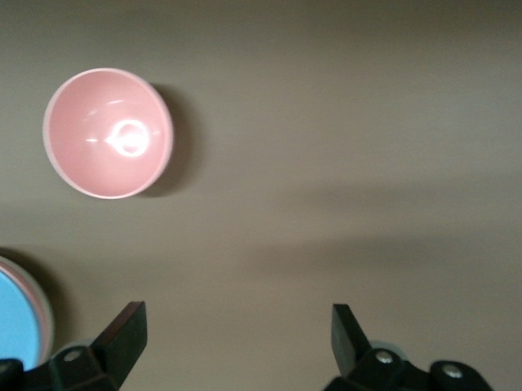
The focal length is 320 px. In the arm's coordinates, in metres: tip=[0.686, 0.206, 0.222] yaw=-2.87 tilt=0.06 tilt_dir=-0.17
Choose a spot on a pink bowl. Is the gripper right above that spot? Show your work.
Pink bowl: pixel (108, 133)
Where the gripper would land: (262, 228)
Error right in the image ≈ -0.179 m
Error up in the image ≈ 0.118 m
Image right, in the arm's axes = (cos(yaw), sin(yaw)) = (cos(-2.87), sin(-2.87)) = (-0.963, -0.268)
Image up, in the arm's axes = (-sin(yaw), cos(yaw)) = (0.268, -0.963)
Move = error right × image right + error up × image up = -0.179 × (-0.963, -0.268) + 0.118 × (0.268, -0.963) = (0.204, -0.066) m
New position = tip + move = (0.686, 0.206) + (0.204, -0.066) = (0.890, 0.140) m
Length of the move = √(0.204² + (-0.066)²) = 0.214 m
Lined up (within 0.02 m)? 0.214 ≥ 0.02, so no
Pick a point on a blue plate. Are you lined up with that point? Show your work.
Blue plate: pixel (16, 326)
Where the gripper would land: (262, 228)
Error right in the image ≈ -0.315 m
Error up in the image ≈ -0.122 m
Image right, in the arm's axes = (cos(yaw), sin(yaw)) = (cos(-2.87), sin(-2.87)) = (-0.963, -0.268)
Image up, in the arm's axes = (-sin(yaw), cos(yaw)) = (0.268, -0.963)
Move = error right × image right + error up × image up = -0.315 × (-0.963, -0.268) + (-0.122) × (0.268, -0.963) = (0.271, 0.202) m
New position = tip + move = (0.686, 0.206) + (0.271, 0.202) = (0.957, 0.408) m
Length of the move = √(0.271² + 0.202²) = 0.338 m
Lined up (within 0.02 m)? 0.338 ≥ 0.02, so no
